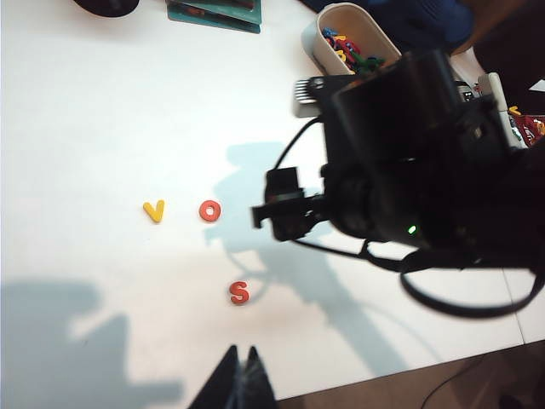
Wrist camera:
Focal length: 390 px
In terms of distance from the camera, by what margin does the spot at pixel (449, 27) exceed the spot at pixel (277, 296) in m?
My estimate is 0.168 m.
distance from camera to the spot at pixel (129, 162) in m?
Somewhere near 0.429 m.
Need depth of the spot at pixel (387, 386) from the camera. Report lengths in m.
Estimated at 1.238 m.
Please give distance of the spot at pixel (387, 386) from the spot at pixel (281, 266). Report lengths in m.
Just about 0.992 m.
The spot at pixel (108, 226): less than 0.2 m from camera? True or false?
False.
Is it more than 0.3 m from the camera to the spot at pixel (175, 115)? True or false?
True.
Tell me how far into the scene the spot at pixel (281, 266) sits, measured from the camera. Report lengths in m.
It's 0.455 m away.
